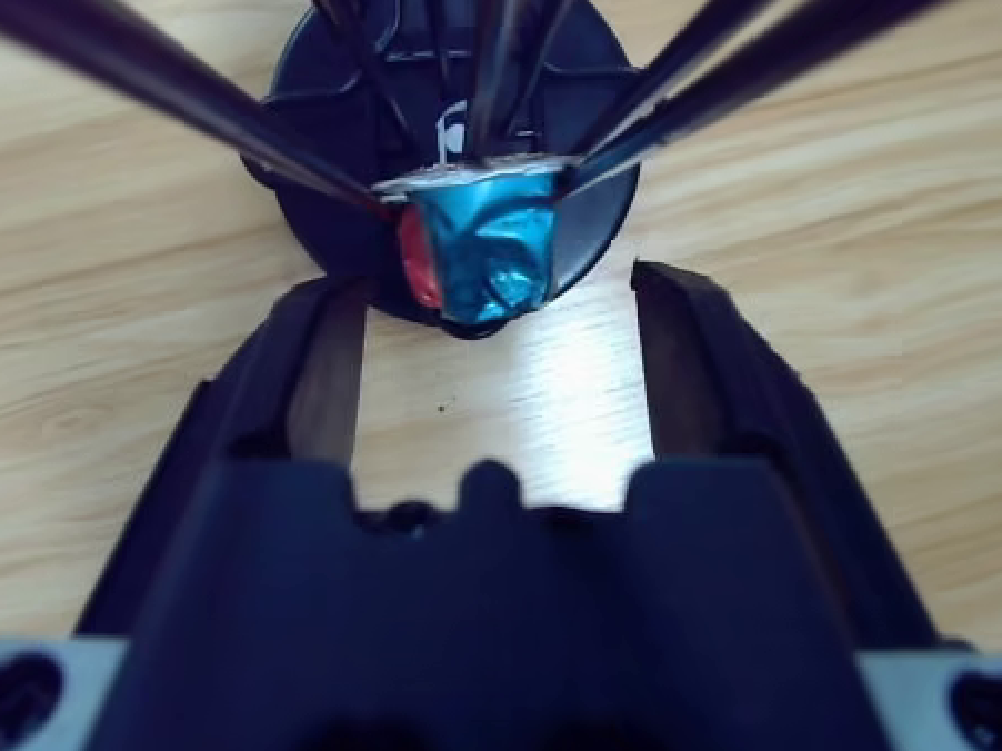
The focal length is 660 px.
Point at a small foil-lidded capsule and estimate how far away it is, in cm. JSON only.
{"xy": [481, 218], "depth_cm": 10.3}
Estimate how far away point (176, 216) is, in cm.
19.9
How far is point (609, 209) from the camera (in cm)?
19.8
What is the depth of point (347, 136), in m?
0.19
